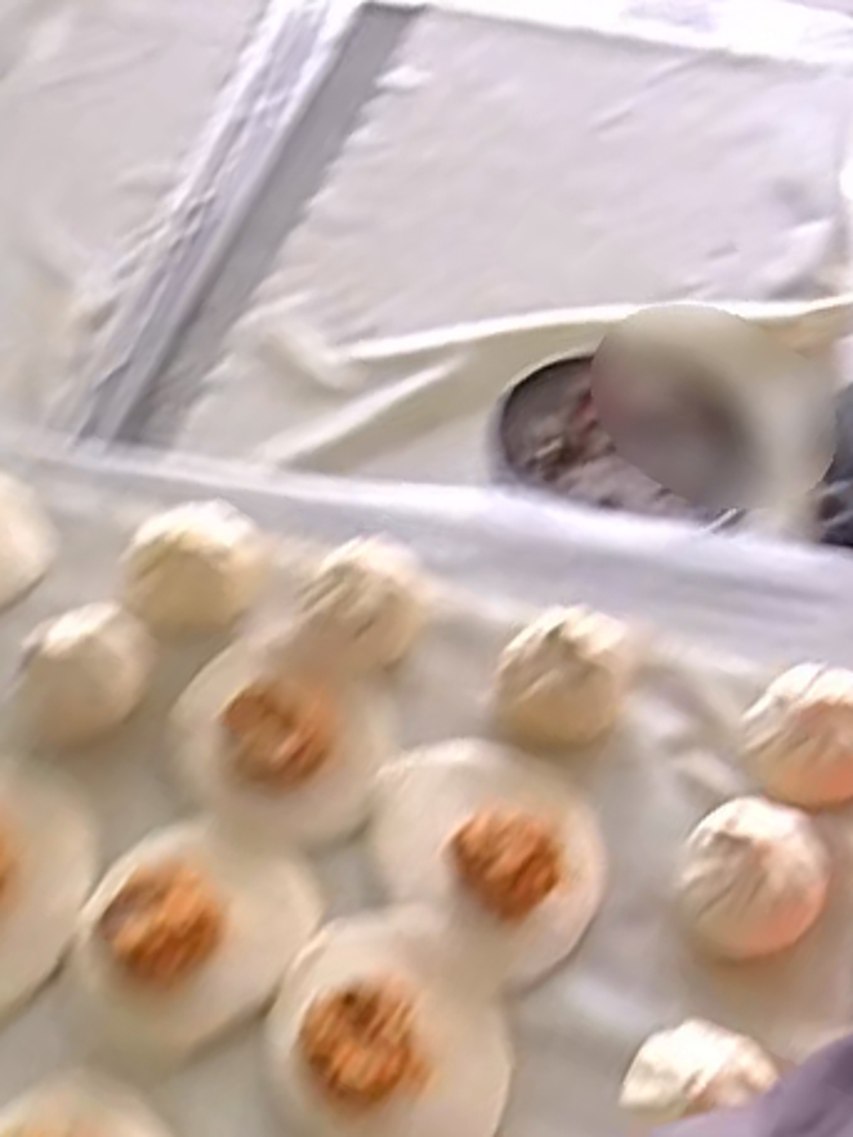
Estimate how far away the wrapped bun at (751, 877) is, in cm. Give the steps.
Opposite edges: (751, 795), (751, 959)
True size ~ 6.4 cm
Size in the image = 959 - 795 = 164 px
Focal length ~ 1440 px
Distance = focal length * true size / size in the image = 1440 * 6.4 / 164 = 56.2 cm
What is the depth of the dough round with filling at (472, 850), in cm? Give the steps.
Opposite edges: (382, 766), (590, 924)
True size ~ 10.6 cm
Size in the image = sqrt((590 - 382)**2 + (924 - 766)**2) = 261 px
Distance = focal length * true size / size in the image = 1440 * 10.6 / 261 = 58.5 cm
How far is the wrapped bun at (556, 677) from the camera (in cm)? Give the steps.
Opposite edges: (495, 678), (634, 677)
True size ~ 5.9 cm
Size in the image = sqrt((634 - 495)**2 + (678 - 677)**2) = 139 px
Distance = focal length * true size / size in the image = 1440 * 5.9 / 139 = 61.1 cm
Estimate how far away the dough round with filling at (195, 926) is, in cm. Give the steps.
Opposite edges: (250, 841), (111, 1044)
True size ~ 9.5 cm
Size in the image = sqrt((250 - 111)**2 + (1044 - 841)**2) = 246 px
Distance = focal length * true size / size in the image = 1440 * 9.5 / 246 = 55.6 cm
